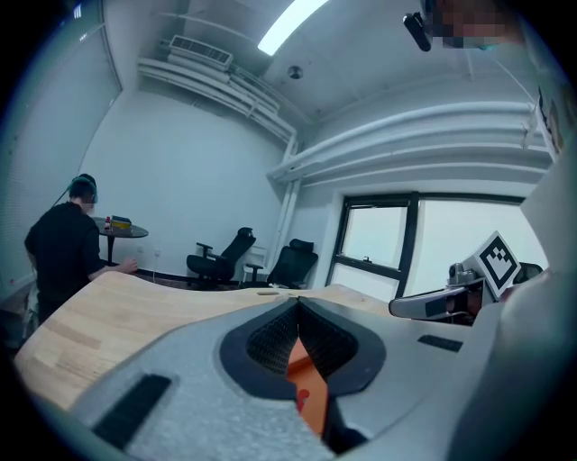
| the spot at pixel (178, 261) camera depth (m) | 1.56 |
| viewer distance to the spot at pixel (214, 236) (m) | 1.85 |
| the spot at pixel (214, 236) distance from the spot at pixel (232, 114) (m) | 2.04 |
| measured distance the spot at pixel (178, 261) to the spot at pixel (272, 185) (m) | 1.92 |
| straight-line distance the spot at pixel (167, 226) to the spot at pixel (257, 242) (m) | 1.37 |
